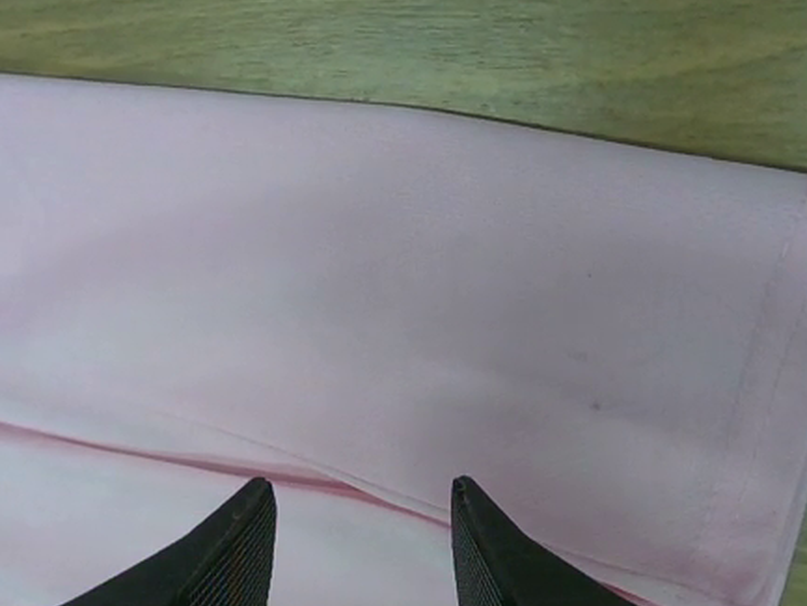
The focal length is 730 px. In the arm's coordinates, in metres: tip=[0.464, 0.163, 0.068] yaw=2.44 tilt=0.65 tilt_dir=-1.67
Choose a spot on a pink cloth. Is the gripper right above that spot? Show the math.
Pink cloth: pixel (82, 306)
Spot straight below the gripper: (442, 409)
Offset right in the picture ~ -0.117 m
Offset up in the picture ~ 0.019 m
Picture right, in the arm's axes = (cos(yaw), sin(yaw)) = (cos(2.44), sin(2.44)) = (-0.764, 0.645)
Picture up, in the arm's axes = (-sin(yaw), cos(yaw)) = (-0.645, -0.764)
Move = offset right * picture right + offset up * picture up = -0.117 * (-0.764, 0.645) + 0.019 * (-0.645, -0.764) = (0.077, -0.090) m
New position = tip + move = (0.464, 0.163) + (0.077, -0.090) = (0.541, 0.073) m
Length of the move = sqrt(0.077**2 + (-0.090)**2) = 0.118 m
Lined up (within 0.02 m)? 0.118 >= 0.02, so no
